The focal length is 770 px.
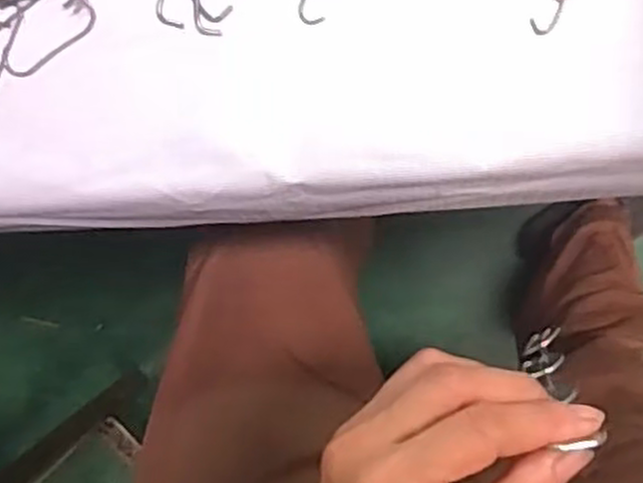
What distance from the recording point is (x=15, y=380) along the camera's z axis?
117.0cm

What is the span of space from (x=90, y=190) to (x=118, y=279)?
83.4 cm

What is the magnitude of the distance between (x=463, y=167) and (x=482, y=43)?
0.05 metres

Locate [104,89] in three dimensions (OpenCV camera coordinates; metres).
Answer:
(-0.091, -0.065, 0.333)

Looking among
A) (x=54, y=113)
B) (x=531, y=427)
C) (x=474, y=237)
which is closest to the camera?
(x=531, y=427)

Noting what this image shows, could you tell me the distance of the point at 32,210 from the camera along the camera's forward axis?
34.2 centimetres

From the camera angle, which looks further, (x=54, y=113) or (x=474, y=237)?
(x=474, y=237)

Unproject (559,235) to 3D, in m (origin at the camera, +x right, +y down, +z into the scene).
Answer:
(0.319, -0.009, 1.003)

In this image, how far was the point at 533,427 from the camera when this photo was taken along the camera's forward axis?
0.25 m

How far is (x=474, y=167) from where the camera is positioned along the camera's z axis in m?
0.32

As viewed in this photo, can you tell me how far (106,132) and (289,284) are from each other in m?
0.18

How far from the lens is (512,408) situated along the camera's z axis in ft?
0.83

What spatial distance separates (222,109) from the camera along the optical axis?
0.33 m

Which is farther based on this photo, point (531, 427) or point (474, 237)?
point (474, 237)

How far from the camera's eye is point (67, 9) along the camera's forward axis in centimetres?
33.0

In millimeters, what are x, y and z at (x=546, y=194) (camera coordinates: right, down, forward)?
(102, -21, 339)

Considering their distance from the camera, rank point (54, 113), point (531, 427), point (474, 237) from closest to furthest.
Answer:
point (531, 427) → point (54, 113) → point (474, 237)

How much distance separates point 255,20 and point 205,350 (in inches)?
8.43

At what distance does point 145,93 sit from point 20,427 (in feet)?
3.23

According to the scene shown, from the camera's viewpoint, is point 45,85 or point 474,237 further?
point 474,237

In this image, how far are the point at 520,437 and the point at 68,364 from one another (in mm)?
995

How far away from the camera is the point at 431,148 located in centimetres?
31.9

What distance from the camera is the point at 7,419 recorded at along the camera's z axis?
46.55 inches
